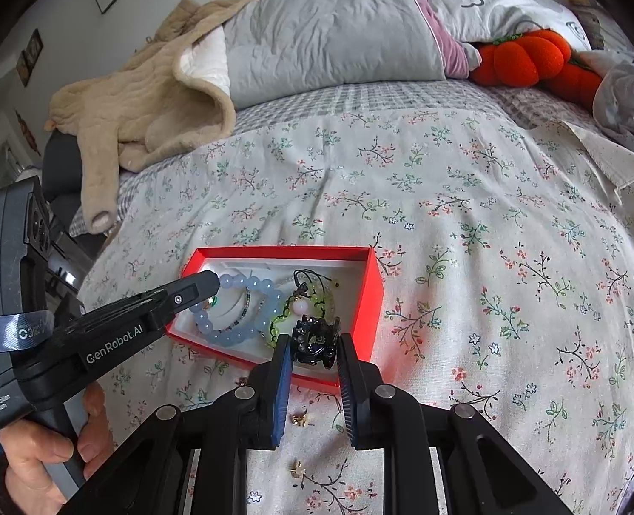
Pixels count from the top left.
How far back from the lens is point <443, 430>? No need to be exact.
Approximately 6 cm
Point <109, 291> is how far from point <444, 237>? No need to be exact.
Approximately 51 cm
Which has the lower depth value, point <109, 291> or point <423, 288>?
Point <423, 288>
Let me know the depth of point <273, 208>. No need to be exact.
Approximately 35 cm
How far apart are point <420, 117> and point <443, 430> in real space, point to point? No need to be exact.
Approximately 41 cm
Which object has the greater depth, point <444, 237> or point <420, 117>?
Point <420, 117>
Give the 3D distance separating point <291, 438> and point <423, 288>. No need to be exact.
Approximately 16 cm
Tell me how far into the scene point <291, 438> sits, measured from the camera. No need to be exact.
Approximately 16 cm
